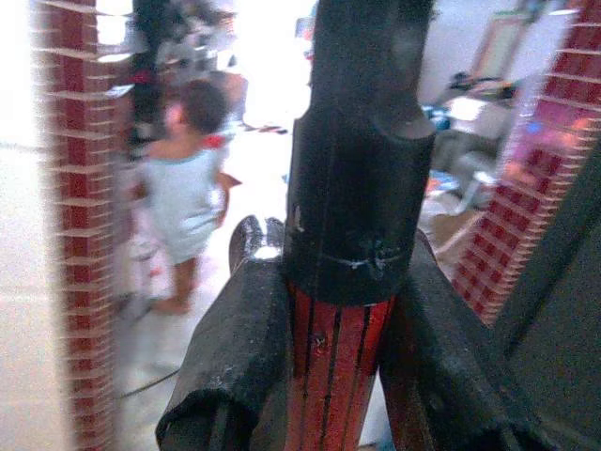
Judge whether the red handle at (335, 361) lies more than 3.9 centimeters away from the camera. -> yep
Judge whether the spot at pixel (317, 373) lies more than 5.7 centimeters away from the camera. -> yep
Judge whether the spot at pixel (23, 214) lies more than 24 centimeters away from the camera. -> yep
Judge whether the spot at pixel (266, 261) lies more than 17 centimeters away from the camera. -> nope
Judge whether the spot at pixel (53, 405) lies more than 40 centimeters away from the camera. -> yep
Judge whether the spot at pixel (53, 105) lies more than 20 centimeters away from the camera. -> yep
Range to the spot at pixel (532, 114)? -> 88.0 centimeters
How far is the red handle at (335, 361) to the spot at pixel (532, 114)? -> 100.0 centimeters
